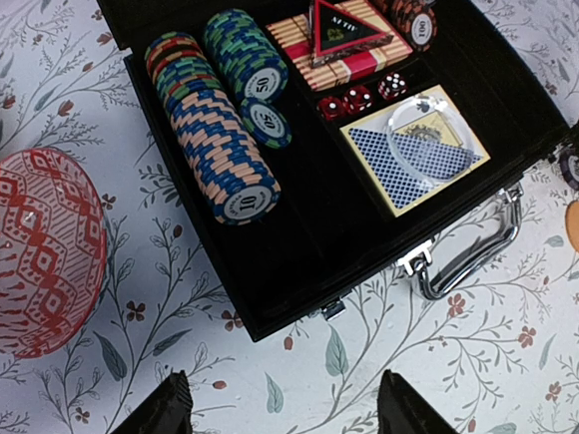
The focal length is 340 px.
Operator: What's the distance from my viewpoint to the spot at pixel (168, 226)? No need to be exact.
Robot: The depth is 21 cm.
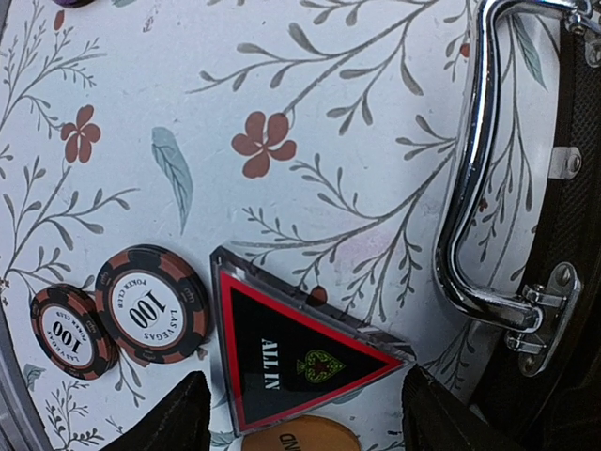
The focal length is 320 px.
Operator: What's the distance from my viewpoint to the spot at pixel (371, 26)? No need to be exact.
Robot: The depth is 8 cm.
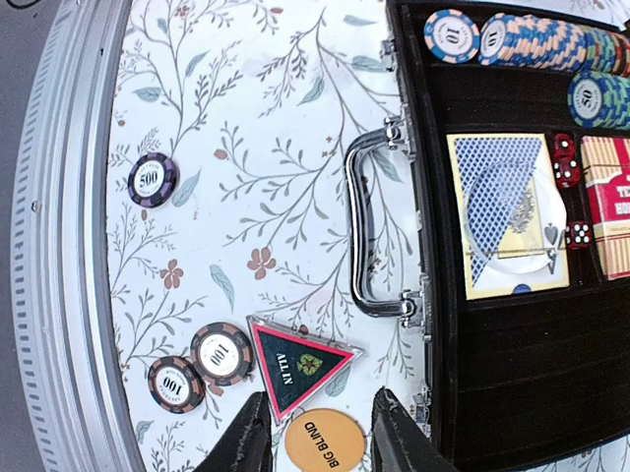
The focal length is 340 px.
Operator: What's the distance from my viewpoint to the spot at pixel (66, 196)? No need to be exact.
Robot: The depth is 23 cm.
